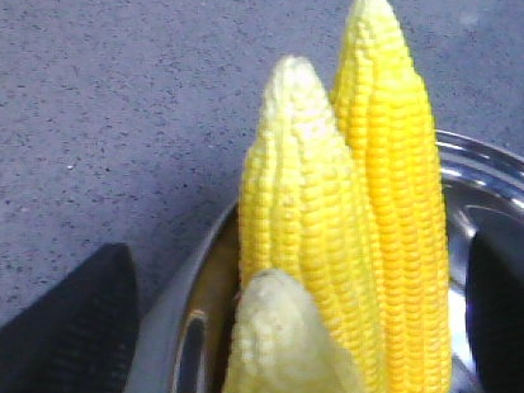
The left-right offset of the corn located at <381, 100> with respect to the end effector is 0.029 metres right.
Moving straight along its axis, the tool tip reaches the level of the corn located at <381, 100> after 0.103 metres.
